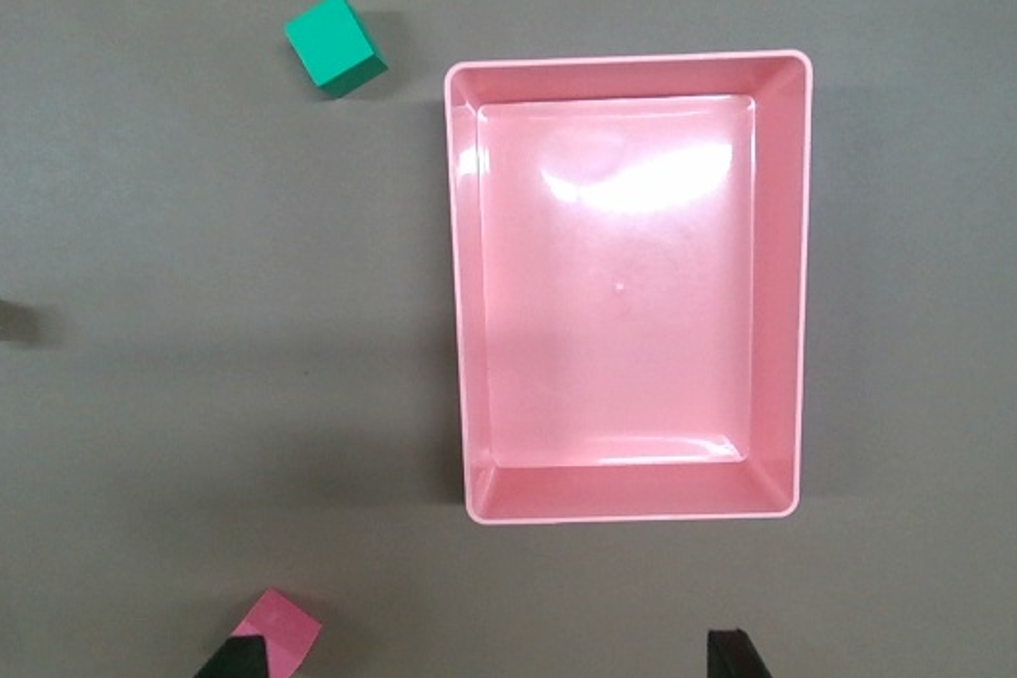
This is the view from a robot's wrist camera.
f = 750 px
**How far away from the viewer does the pink tray near (630, 189) sit?**
Somewhere near 23.0 inches.

**How much jaw opening does the green cube near (330, 39) require?**
Just about 2.0 inches.

**How far back from the lens is the green cube near (330, 39)?**
20.6 inches, roughly.

